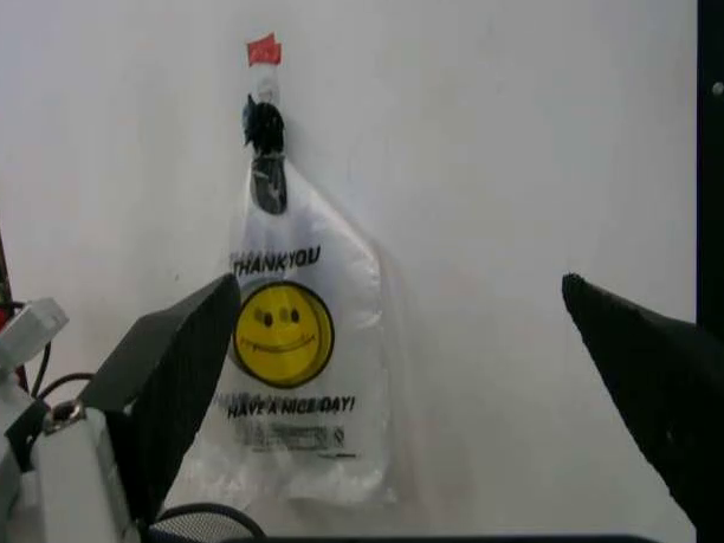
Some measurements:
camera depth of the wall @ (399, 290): 53.1 centimetres
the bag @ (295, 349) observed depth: 55.5 centimetres
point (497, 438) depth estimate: 50.2 centimetres
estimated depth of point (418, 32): 48.8 centimetres
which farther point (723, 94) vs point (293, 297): point (293, 297)
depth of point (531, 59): 44.5 centimetres
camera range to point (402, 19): 49.3 centimetres
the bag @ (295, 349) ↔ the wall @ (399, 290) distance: 16.4 centimetres
